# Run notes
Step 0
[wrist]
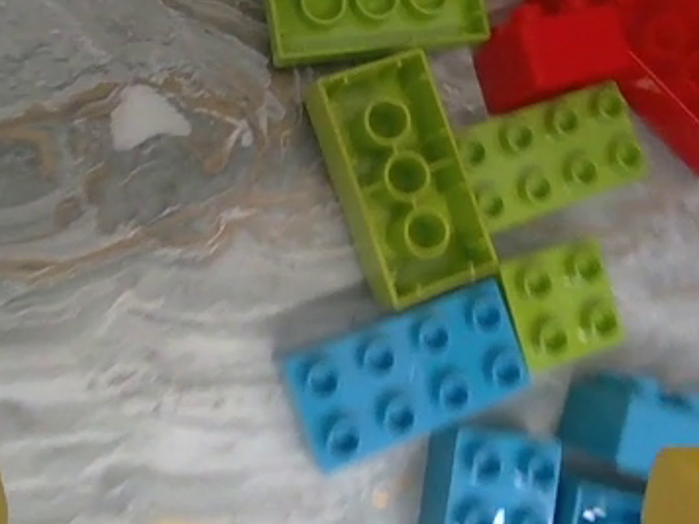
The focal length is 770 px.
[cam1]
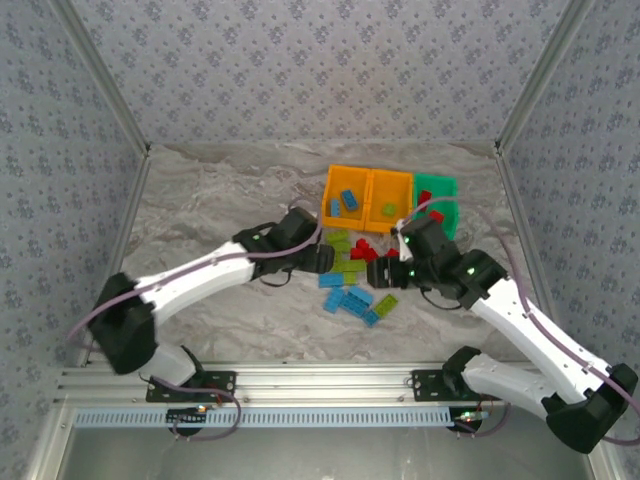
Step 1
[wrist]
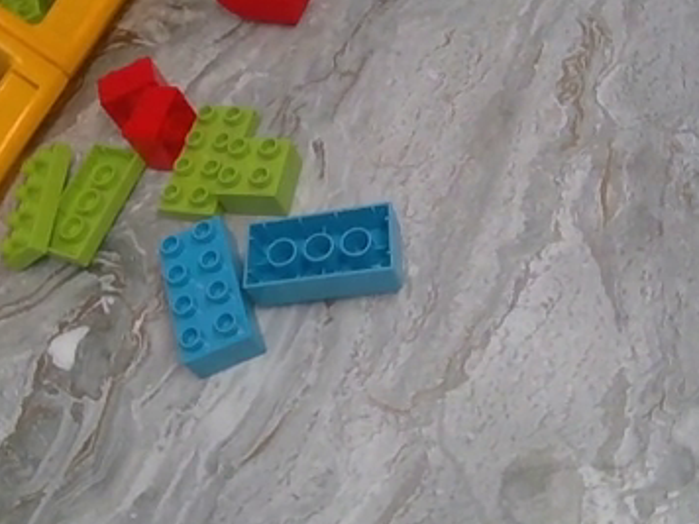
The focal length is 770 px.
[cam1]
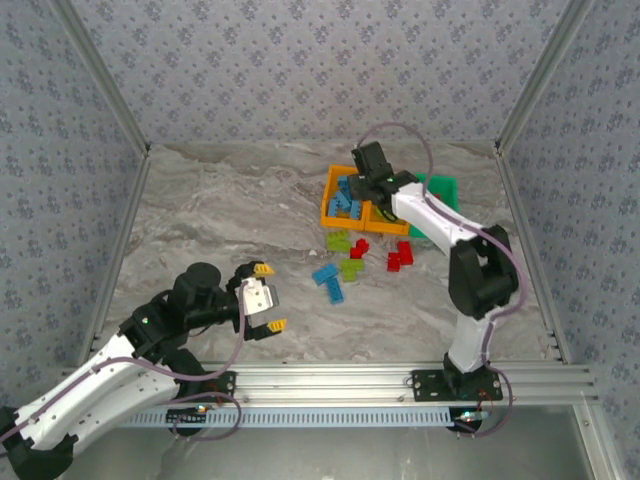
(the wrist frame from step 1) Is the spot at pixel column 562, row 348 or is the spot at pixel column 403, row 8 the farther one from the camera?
Between the spot at pixel column 562, row 348 and the spot at pixel column 403, row 8, the greater distance from the camera belongs to the spot at pixel column 403, row 8.
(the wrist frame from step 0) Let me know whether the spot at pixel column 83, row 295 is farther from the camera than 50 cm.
no
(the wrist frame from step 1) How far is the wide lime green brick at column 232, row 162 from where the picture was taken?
The depth at the wide lime green brick at column 232, row 162 is 36 cm.
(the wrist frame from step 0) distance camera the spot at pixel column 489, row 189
The distance between the lens and the spot at pixel column 489, row 189 is 22 cm.
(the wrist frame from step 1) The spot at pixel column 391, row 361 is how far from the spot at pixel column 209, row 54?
The spot at pixel column 391, row 361 lies at a distance from the spot at pixel column 209, row 54 of about 22 cm.
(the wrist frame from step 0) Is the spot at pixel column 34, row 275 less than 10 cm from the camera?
no
